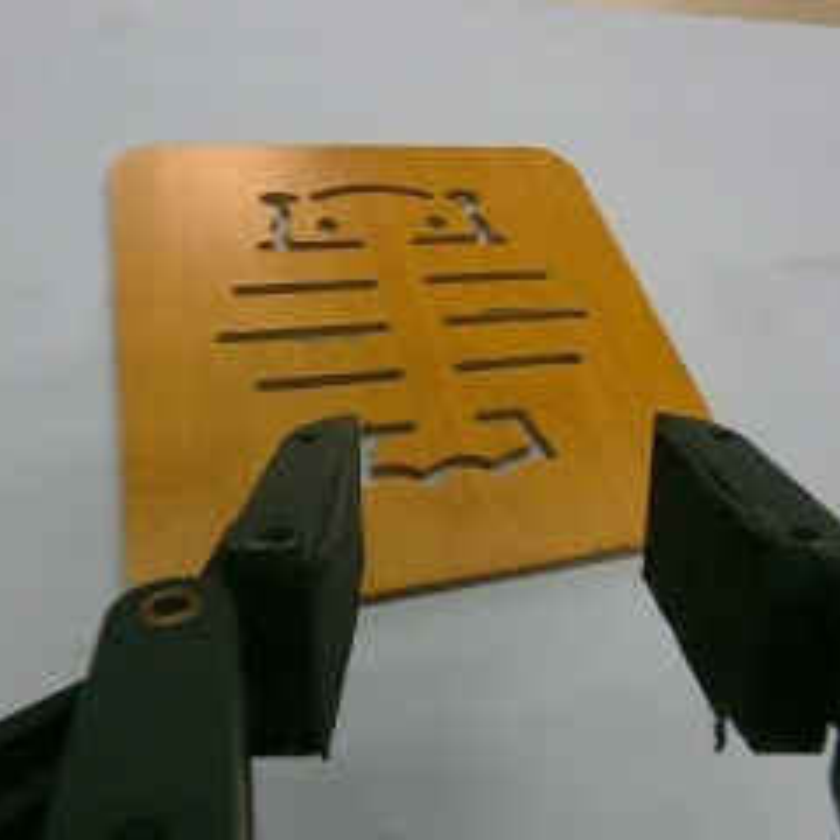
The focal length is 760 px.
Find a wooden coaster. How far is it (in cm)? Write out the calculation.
Location: (393, 288)
Opposite edges: (120, 371), (684, 371)
Span in the image = 684 - 120 = 564 px
True span ≈ 13.9 cm
Depth = focal length × true span / span in the image = 760 × 13.9 / 564 = 18.7 cm
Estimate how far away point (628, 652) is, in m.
0.155
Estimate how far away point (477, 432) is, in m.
0.175
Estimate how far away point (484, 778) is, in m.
0.135
